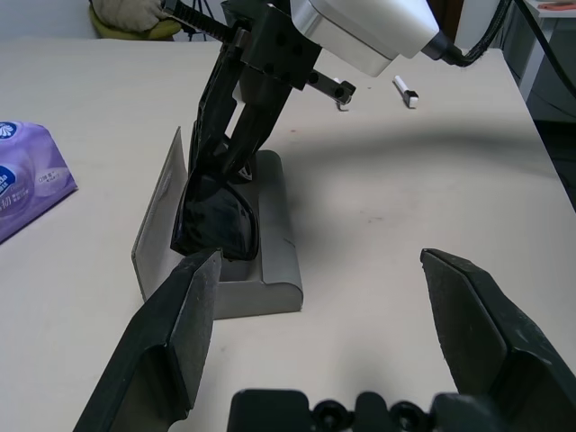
Input: Out of pixel column 37, row 325 and pixel column 173, row 123, which one is the farther away?
Output: I think pixel column 173, row 123.
Input: What depth would a depth sensor at the camera report for pixel column 496, row 238?
Output: I'd estimate 23.7 cm.
Input: Could you estimate how far the open grey case at column 271, row 226 is from the camera?
Output: About 22.3 cm.
Input: depth check: pixel column 322, row 358 vs pixel column 470, row 212, which is farther
Output: It's pixel column 470, row 212.
Input: Distance of pixel column 173, row 123 relative to the open grey case at column 271, row 226?
Output: I get 27.1 cm.
Input: Can you estimate how far pixel column 322, row 358 is from pixel column 37, row 325?
Output: I'd say 16.5 cm.
Input: What's the range from the camera to pixel column 510, row 106?
Output: 41.3 cm from the camera.
